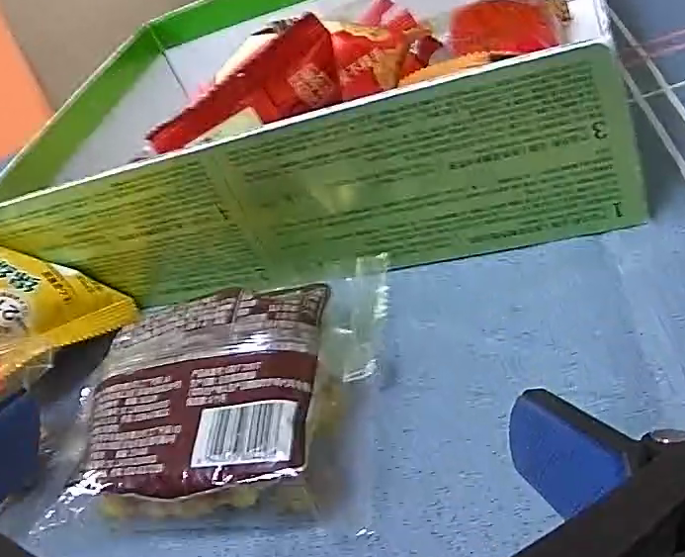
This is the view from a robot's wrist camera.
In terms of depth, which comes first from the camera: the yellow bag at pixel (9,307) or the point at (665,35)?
yellow bag at pixel (9,307)
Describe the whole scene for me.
A gripper with blue-tipped fingers is over a blue surface, close to a clear and brown plastic packet with a barcode. Behind the packet is an open green box holding red and orange packets, with printed text on its side. A yellow bag sits at the left, next to the box.
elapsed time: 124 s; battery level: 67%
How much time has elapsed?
The elapsed time is 124 s.
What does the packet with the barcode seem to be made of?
It seems to be made of thin, shiny plastic that is partly see-through.
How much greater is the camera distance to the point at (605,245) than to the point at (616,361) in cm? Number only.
3.5
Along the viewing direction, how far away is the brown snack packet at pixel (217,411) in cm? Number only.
20.2
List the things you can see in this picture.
There is an open green box with red and orange packets in it, a brown and clear packet with a barcode, a yellow bag, and blue and black gripper fingers, all around a blue surface.
